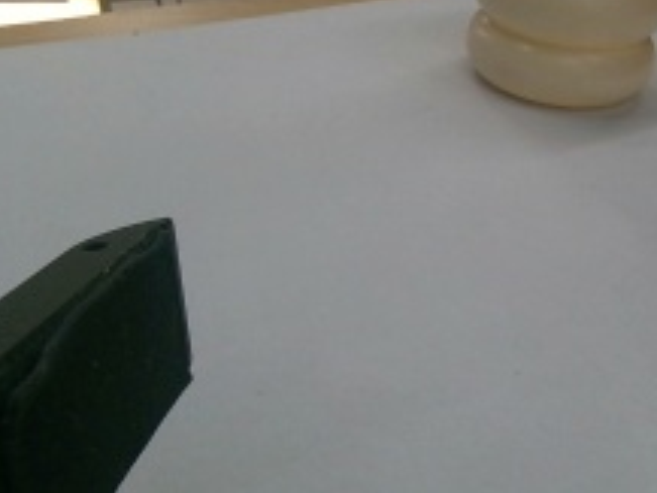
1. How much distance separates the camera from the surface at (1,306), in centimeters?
7.5
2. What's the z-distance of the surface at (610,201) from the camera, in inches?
10.1
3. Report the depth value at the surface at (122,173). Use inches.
10.8
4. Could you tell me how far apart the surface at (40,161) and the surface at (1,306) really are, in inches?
8.8
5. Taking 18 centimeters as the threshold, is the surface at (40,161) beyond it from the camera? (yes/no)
Yes.
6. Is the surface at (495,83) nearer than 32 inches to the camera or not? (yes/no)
Yes.
